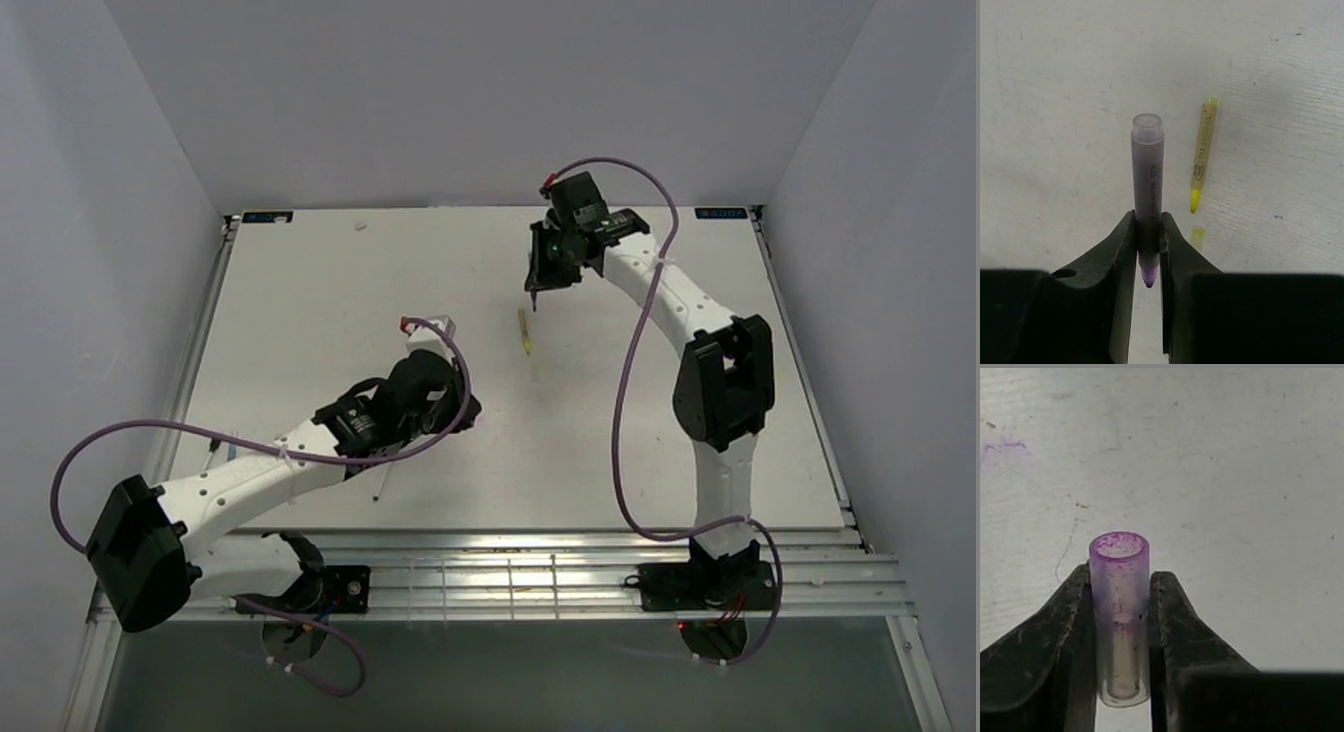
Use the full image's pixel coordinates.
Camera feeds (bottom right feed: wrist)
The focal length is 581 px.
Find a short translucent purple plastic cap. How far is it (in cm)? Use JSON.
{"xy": [1119, 564], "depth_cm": 13.0}
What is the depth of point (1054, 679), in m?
0.080
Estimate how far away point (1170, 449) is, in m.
0.305
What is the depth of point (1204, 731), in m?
0.034
